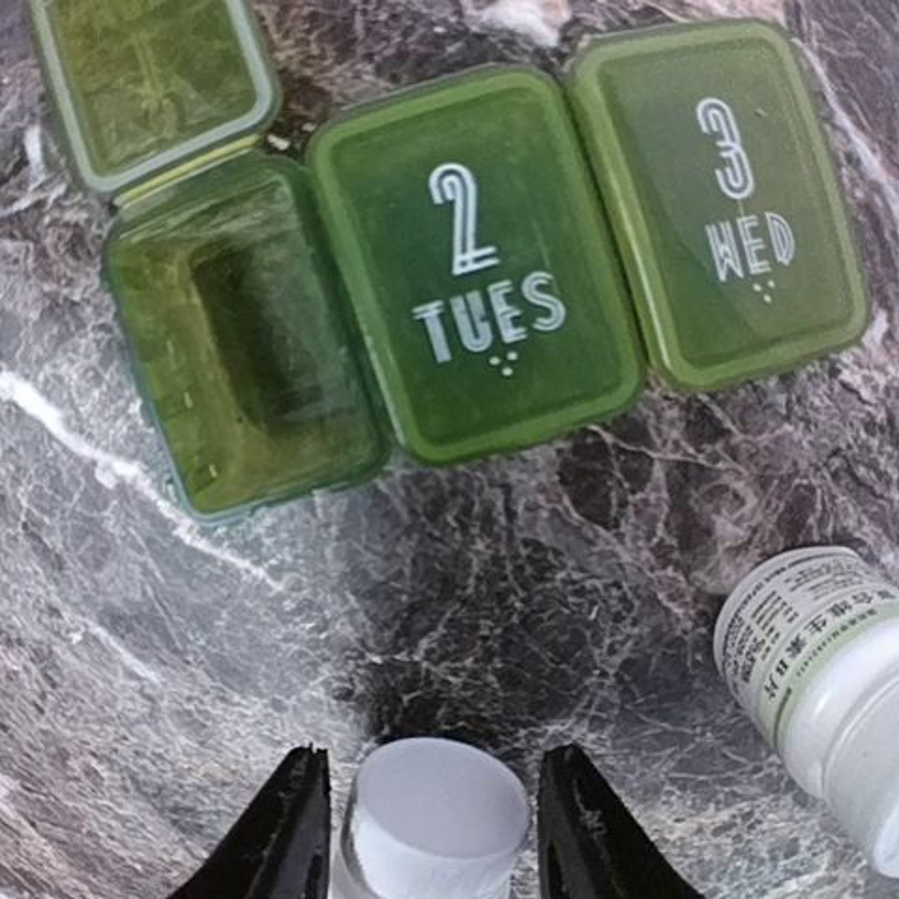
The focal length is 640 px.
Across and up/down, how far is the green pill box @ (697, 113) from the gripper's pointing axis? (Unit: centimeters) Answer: It's 2.8 cm right and 9.5 cm up in the gripper's frame.
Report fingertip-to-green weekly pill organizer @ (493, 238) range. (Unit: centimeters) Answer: Looks like 8.0 cm.
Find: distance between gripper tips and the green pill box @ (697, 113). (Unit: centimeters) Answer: I estimate 9.9 cm.
